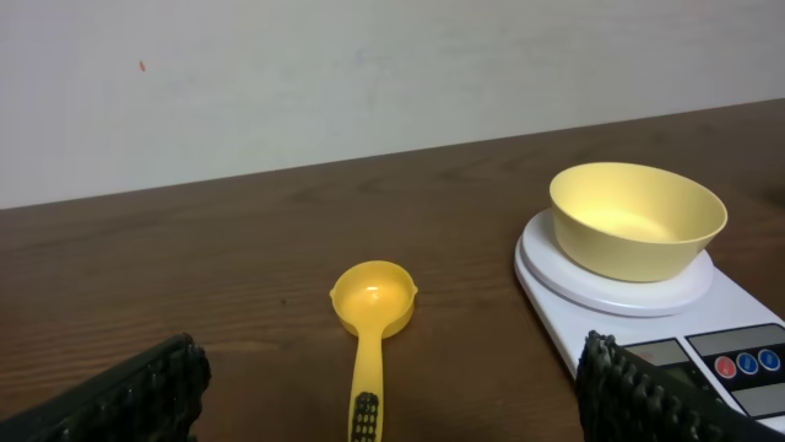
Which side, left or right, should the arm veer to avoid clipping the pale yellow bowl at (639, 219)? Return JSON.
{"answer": "left"}
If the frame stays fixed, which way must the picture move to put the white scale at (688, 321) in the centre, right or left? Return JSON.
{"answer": "left"}
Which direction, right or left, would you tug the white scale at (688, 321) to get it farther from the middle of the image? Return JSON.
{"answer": "right"}
